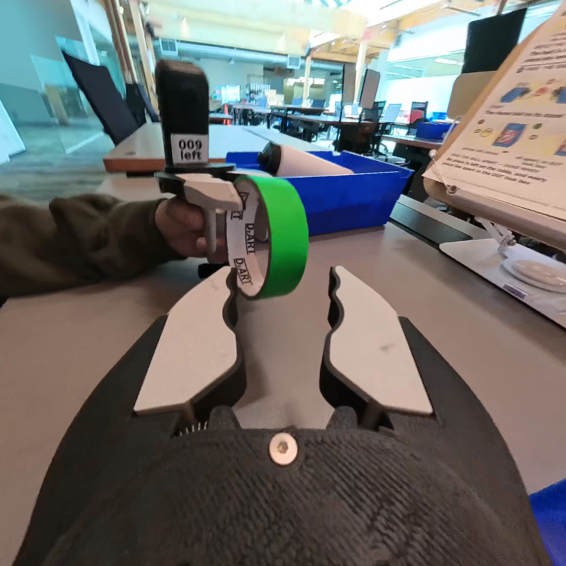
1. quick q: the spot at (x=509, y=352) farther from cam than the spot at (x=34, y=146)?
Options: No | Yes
No
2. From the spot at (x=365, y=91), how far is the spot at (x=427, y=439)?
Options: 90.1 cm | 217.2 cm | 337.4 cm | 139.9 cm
337.4 cm
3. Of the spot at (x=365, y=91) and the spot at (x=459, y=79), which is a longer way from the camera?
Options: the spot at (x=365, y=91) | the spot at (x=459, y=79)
the spot at (x=365, y=91)
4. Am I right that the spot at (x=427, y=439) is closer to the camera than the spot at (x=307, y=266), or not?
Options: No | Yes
Yes
